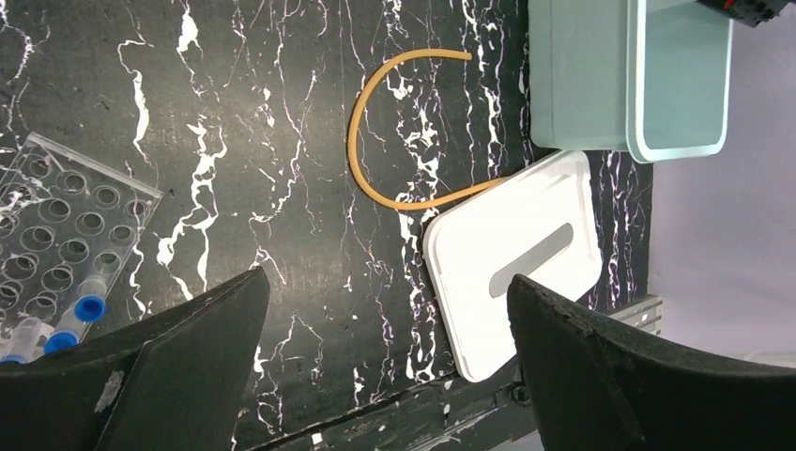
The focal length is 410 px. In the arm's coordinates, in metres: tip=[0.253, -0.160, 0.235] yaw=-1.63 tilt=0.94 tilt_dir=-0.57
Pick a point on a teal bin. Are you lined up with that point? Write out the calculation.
Teal bin: at (628, 56)
Spot straight below the gripper: (235, 229)
Gap right in the picture ≈ 0.322 m
Gap up in the picture ≈ 0.159 m
Picture right, in the arm's axes = (cos(yaw), sin(yaw)) = (cos(-1.63), sin(-1.63)) = (-0.059, -0.998)
Picture up, in the arm's axes = (-sin(yaw), cos(yaw)) = (0.998, -0.059)
Move = gap right × picture right + gap up × picture up = 0.322 × (-0.059, -0.998) + 0.159 × (0.998, -0.059) = (0.140, -0.331) m
Goal = tip + move = (0.253, -0.160) + (0.140, -0.331) = (0.393, -0.491) m
Distance to move = √(0.140² + (-0.331)²) = 0.359 m
Lined up (within 0.02 m)? 0.359 ≥ 0.02, so no
